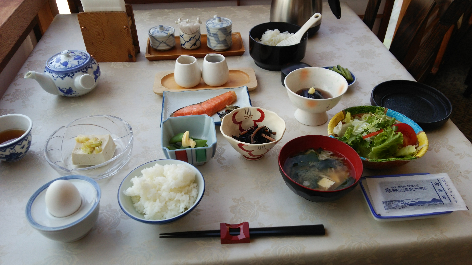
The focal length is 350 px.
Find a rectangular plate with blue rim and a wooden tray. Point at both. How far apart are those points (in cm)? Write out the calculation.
Rectangular plate with blue rim: pixel (397, 217), depth ≈ 44.1 cm
Wooden tray: pixel (232, 83), depth ≈ 73.3 cm
Difference in the image plane ≈ 29.9 cm
Depth difference = 73.3 - 44.1 = 29.2 cm
Distance = √(difference in the image plane² + depth difference²) = √(29.9² + 29.2²) = 41.8 cm
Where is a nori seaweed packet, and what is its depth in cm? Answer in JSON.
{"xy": [414, 195], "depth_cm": 46.9}
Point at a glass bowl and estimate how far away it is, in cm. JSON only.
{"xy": [89, 126], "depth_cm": 58.6}
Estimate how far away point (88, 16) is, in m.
0.721
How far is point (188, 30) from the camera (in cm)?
79.5
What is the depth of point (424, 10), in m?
0.838
